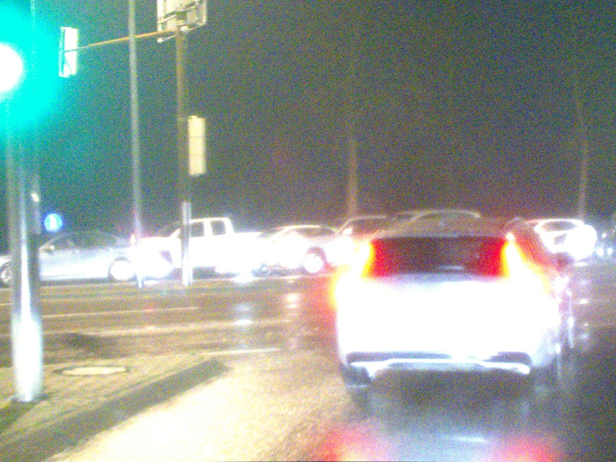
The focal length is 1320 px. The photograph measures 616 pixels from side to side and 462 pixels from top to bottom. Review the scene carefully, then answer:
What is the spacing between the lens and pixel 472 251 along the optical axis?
10.1 metres

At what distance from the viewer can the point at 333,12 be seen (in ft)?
151

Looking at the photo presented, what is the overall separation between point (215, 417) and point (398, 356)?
1466 millimetres

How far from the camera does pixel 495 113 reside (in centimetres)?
6017

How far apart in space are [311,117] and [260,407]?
37078 mm

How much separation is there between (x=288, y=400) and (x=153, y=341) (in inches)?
219

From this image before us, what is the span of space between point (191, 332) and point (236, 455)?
28.7 ft

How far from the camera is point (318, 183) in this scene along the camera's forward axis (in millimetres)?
61173

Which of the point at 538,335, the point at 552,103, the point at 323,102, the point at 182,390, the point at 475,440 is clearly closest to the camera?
the point at 475,440

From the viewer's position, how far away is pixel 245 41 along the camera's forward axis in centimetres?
5878

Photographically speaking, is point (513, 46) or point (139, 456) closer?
point (139, 456)

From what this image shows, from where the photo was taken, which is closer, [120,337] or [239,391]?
[239,391]

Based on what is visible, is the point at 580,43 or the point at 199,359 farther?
the point at 580,43

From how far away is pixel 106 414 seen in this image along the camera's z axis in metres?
9.57

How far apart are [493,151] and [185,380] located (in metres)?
49.3

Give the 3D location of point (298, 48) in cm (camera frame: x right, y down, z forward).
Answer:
(-33, -627, 4565)

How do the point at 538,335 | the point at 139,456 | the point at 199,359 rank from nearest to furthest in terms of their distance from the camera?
the point at 139,456
the point at 538,335
the point at 199,359

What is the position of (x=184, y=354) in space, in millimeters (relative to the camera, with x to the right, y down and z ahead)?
(-1372, 1359, 14635)

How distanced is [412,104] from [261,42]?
1562cm

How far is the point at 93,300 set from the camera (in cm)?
2445

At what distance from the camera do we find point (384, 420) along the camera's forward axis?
990cm

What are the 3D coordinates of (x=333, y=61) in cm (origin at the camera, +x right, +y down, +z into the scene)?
(87, -578, 4529)

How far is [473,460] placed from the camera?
8.21m
